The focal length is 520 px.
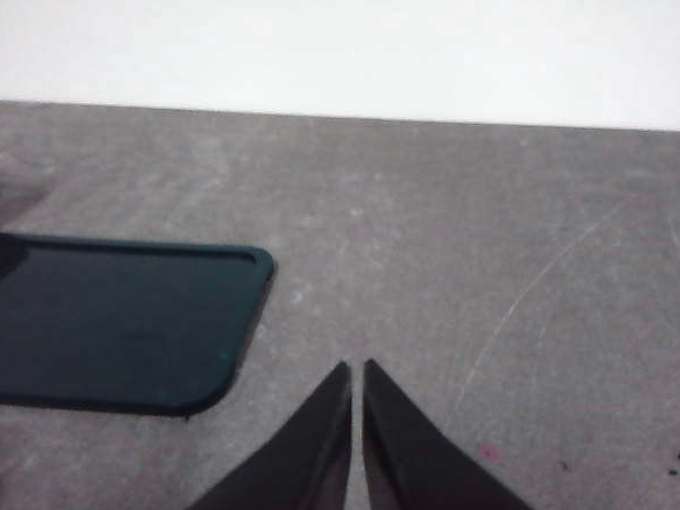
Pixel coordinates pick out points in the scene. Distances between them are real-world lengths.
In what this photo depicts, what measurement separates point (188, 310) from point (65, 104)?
531mm

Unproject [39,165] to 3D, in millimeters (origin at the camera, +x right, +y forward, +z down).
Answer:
(-317, 558, -95)

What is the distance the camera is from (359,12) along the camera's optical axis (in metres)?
0.625

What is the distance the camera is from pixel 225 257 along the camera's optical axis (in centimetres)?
41.0

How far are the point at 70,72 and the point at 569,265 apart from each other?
2.198 ft

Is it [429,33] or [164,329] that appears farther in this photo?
[429,33]

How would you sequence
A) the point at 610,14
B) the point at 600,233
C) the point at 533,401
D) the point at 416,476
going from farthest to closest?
the point at 610,14
the point at 600,233
the point at 533,401
the point at 416,476

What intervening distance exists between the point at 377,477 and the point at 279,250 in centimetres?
33.3

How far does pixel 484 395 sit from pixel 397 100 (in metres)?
0.475

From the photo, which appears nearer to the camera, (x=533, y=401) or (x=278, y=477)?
(x=278, y=477)

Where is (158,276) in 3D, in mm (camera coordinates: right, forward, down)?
(-134, 389, 16)

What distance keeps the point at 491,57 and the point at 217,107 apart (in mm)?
363

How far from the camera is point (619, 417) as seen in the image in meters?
0.280

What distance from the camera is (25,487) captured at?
0.248 m

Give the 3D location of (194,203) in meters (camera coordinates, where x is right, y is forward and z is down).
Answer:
(-0.136, 0.489, -0.048)

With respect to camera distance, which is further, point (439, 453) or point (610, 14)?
point (610, 14)

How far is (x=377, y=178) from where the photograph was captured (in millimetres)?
537

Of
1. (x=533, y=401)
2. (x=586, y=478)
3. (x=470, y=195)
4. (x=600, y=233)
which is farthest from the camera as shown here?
(x=470, y=195)

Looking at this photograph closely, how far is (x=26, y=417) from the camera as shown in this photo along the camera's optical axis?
0.929ft

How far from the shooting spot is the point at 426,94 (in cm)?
66.7

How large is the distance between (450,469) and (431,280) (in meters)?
0.318

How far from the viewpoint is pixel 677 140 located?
0.634 meters

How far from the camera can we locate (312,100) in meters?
0.687
